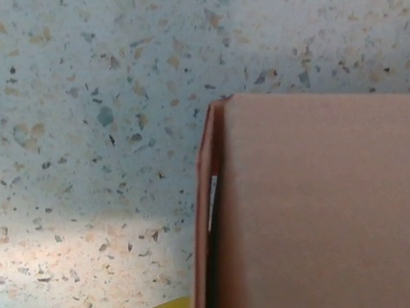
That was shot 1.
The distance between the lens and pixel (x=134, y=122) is 101 millimetres.
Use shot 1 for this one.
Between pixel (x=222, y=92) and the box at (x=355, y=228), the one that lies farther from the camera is pixel (x=222, y=92).
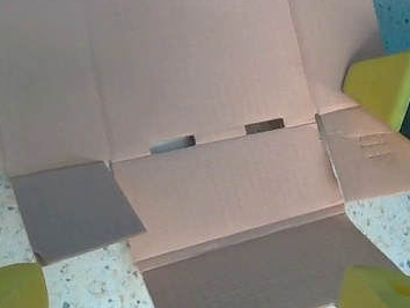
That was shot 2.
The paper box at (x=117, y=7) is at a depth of 188 millimetres.
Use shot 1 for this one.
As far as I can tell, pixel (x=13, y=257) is 112 millimetres from the camera.
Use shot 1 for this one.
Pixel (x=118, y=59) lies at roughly 95 millimetres from the camera.
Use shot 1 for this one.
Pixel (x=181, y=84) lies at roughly 98 millimetres from the camera.
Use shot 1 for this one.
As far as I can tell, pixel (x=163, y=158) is 105 millimetres from the camera.
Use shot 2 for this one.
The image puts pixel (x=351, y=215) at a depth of 239 millimetres.
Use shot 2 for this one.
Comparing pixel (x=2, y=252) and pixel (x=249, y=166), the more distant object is pixel (x=249, y=166).
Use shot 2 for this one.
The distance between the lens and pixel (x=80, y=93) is 179 millimetres.
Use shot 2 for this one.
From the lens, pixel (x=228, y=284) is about 176 millimetres away.
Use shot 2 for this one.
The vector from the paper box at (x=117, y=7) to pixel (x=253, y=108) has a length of 74 millimetres.
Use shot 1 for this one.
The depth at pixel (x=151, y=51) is 95 millimetres.
